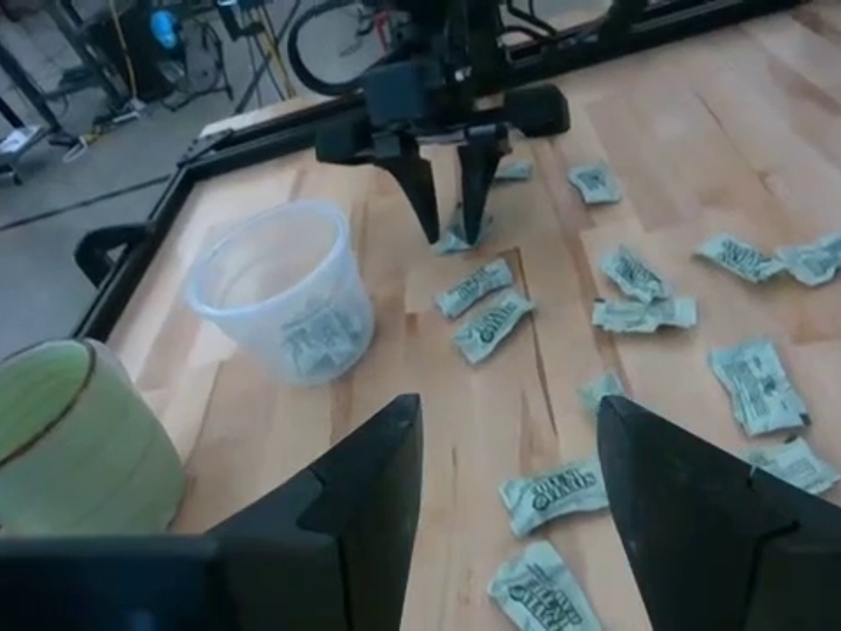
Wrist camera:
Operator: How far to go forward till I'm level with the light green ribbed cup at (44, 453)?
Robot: 118 mm
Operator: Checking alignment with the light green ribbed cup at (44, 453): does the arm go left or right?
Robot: left
